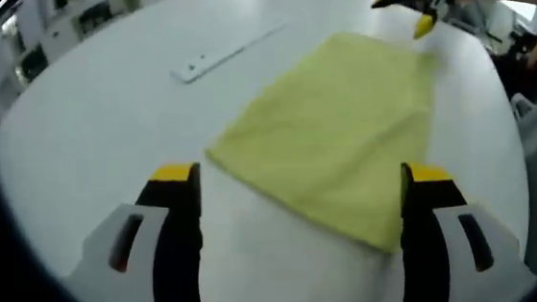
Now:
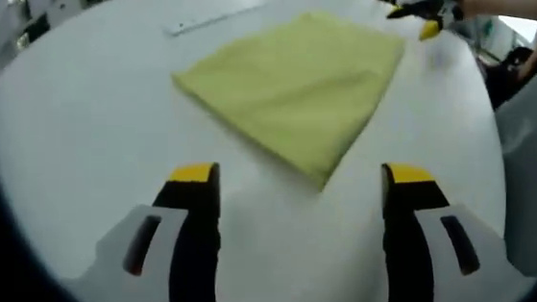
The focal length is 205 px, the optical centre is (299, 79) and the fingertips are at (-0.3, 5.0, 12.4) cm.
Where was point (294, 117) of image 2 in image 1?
[360, 192]
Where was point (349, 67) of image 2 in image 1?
[397, 109]
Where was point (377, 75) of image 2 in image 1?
[425, 114]
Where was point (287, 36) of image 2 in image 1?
[322, 73]
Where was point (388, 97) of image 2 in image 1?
[434, 135]
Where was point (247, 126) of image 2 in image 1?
[320, 215]
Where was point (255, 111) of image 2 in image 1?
[321, 193]
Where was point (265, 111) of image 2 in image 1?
[330, 191]
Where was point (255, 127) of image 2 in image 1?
[329, 215]
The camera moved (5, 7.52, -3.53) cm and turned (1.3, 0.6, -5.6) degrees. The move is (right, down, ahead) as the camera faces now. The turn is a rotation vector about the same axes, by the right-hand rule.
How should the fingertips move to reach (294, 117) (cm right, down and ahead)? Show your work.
Match in image 1: (360, 192)
Lens distortion: too large to triangulate
Depth by eye ≈ 19.6 cm
Right of the camera = (x − centre x) × depth / focal length = (294 − 299) × 19.6 / 205 = -0.5 cm
Down from the camera = (y − centre y) × depth / focal length = (117 − 79) × 19.6 / 205 = 3.6 cm
Offset = (right, down, depth) − fingertips = (-0.5, 3.6, 19.6) − (-0.3, 5.0, 12.4) = (-0.2, -1.4, 7.2) cm
Between the fingers? no
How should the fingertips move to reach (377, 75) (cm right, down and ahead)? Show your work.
Match in image 1: (425, 114)
Lens distortion: too large to triangulate
Depth by eye ≈ 28.5 cm
Right of the camera ≈ 11.5 cm
Down from the camera ≈ -0.6 cm
Offset = (right, down, depth) − fingertips = (11.5, -0.6, 28.5) − (-0.3, 5.0, 12.4) = (11.8, -5.6, 16.1) cm
Between the fingers? no
